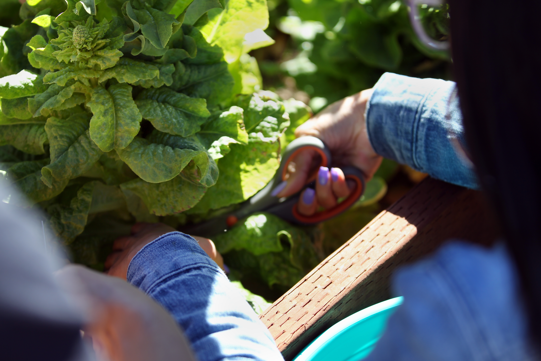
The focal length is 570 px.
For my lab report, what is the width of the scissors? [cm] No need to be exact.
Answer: 8 cm
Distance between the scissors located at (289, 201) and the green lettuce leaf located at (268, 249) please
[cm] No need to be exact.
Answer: 6 cm
